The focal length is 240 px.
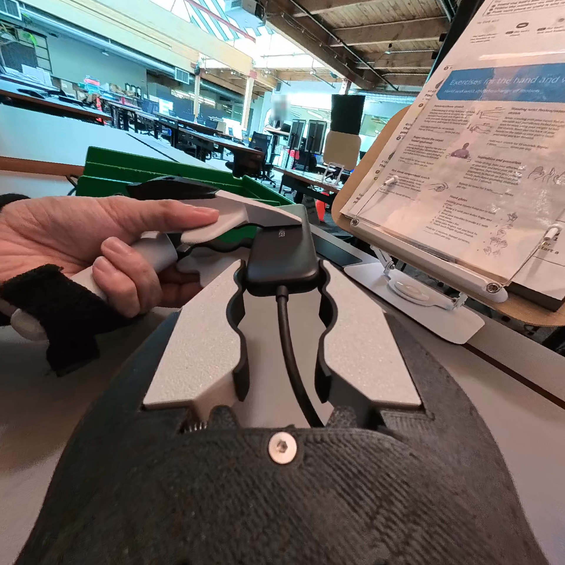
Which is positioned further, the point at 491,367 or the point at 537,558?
the point at 491,367

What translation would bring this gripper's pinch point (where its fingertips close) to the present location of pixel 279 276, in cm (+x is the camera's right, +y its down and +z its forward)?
(-0.1, 1.1, -3.1)

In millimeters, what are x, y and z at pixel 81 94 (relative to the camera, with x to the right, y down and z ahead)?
(-3764, -3522, 4443)

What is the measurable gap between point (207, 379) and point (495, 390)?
35.6cm

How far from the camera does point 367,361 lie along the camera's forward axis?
0.238 feet

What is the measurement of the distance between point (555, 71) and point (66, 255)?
546 mm

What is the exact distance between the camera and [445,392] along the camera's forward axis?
6.5cm

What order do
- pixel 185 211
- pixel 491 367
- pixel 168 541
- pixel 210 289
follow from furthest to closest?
pixel 491 367 → pixel 185 211 → pixel 210 289 → pixel 168 541

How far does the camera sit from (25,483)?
121 mm

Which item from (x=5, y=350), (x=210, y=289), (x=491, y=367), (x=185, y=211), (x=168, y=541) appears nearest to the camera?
(x=168, y=541)

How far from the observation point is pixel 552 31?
31.3 cm

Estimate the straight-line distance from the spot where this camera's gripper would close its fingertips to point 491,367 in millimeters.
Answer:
344

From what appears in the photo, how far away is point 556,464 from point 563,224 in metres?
0.235

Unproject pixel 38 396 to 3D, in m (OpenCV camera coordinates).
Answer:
(-0.161, 0.075, 0.156)

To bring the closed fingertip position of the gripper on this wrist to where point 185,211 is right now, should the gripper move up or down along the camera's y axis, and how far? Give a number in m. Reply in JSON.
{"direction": "up", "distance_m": 0.030}

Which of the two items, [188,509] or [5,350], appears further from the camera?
[5,350]

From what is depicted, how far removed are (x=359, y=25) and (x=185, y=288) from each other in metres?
7.396

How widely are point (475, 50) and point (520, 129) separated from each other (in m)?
0.171

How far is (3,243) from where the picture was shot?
0.411ft

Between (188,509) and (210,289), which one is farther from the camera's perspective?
(210,289)

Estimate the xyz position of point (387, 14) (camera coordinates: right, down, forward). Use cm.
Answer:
(194.9, -498.5, 441.6)

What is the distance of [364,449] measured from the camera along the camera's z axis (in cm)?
4.9

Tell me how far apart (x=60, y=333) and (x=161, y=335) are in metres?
0.081

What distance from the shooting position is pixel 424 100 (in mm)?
377

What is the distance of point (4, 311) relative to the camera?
0.128 m

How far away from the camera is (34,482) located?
4.81 inches

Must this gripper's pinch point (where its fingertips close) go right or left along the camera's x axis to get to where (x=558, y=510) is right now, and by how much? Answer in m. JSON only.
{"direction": "right", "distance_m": 0.206}
